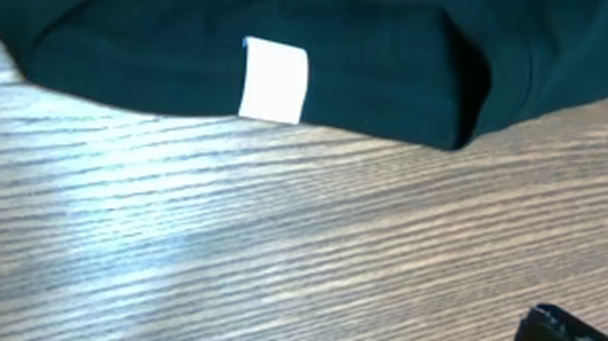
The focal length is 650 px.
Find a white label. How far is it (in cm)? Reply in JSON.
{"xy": [275, 89], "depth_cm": 26.9}
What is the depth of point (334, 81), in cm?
27.7
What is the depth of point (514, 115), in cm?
29.9
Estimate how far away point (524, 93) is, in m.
0.29
